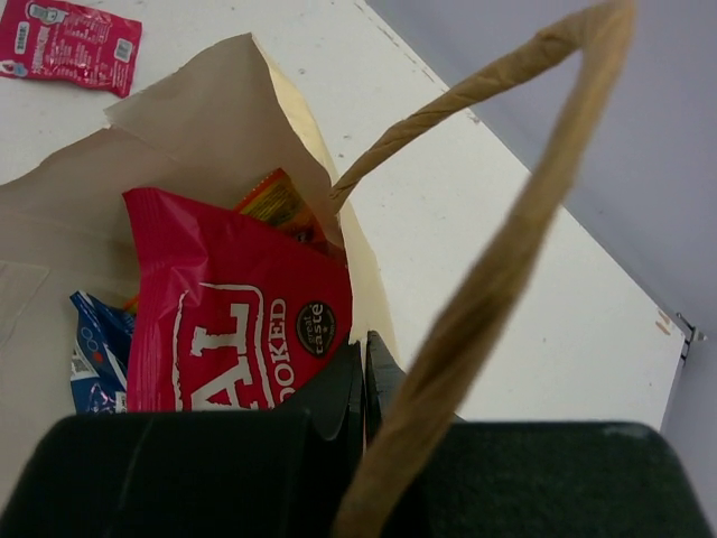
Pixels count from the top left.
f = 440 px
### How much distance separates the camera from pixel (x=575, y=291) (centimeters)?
57.3 cm.

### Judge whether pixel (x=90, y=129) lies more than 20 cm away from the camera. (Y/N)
Y

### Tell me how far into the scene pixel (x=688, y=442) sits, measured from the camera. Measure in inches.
22.7 in, roughly.

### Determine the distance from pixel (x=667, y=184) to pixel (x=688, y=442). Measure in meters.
That's roughly 0.340 m.

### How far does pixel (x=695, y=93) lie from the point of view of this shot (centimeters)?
Pixel (x=695, y=93) sits about 47.1 cm away.

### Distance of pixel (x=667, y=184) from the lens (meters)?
Around 0.553 m.

